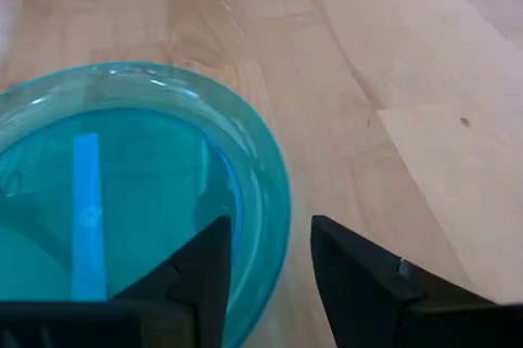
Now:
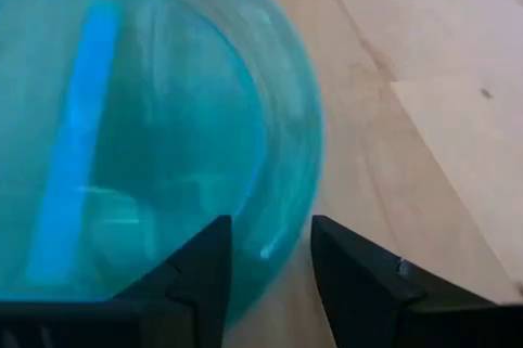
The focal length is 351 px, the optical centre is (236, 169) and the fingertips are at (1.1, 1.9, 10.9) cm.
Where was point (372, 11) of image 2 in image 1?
[363, 41]
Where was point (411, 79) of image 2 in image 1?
[397, 108]
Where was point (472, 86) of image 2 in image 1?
[453, 114]
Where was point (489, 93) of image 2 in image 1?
[468, 121]
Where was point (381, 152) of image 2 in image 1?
[367, 178]
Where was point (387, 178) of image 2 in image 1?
[372, 203]
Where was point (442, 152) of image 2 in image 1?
[422, 177]
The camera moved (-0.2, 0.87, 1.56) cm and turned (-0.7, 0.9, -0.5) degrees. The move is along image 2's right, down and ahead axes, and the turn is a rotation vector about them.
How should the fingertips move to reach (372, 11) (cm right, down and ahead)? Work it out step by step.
Same point in image 1: (363, 41)
Lens distortion: small
With the camera's turn undone = (363, 41) rotated by (0.7, -0.9, 0.5) degrees = (358, 38)
Shift in y = 38 - 11 = 27 px
Pixels from centre = 38 - 169 = -131 px
Depth = (focal length * move down - pixels from centre * move ahead) / shift = (351 * 0.87 - (-131) * 1.56) / 27 = (305.37 - (-204.36)) / 27 = 509.73 / 27 = 18.9 cm
Right of the camera = (x - centre x) * depth / focal length = (372 - 236) * 18.9 / 351 = 7.3 cm
Down from the camera = (y - centre y) * depth / focal length = (11 - 169) * 18.9 / 351 = -8.5 cm
Offset = (right, down, depth) - fingertips = (7.3, -8.5, 18.9) - (1.1, 1.9, 10.9) = (6.2, -10.4, 8.0) cm
Between the fingers? no
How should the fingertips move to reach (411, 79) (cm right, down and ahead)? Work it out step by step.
Same point in image 1: (397, 108)
Lens distortion: small
With the camera's turn undone = (397, 108) rotated by (0.7, -0.9, 0.5) degrees = (391, 105)
Shift in y = 105 - 79 = 26 px
Pixels from centre = 105 - 169 = -64 px
Depth = (focal length * move down - pixels from centre * move ahead) / shift = (351 * 0.87 - (-64) * 1.56) / 26 = (305.37 - (-99.84)) / 26 = 405.21 / 26 = 15.6 cm
Right of the camera = (x - centre x) * depth / focal length = (411 - 236) * 15.6 / 351 = 7.8 cm
Down from the camera = (y - centre y) * depth / focal length = (79 - 169) * 15.6 / 351 = -4.0 cm
Offset = (right, down, depth) - fingertips = (7.8, -4.0, 15.6) - (1.1, 1.9, 10.9) = (6.7, -5.9, 4.7) cm
Between the fingers? no
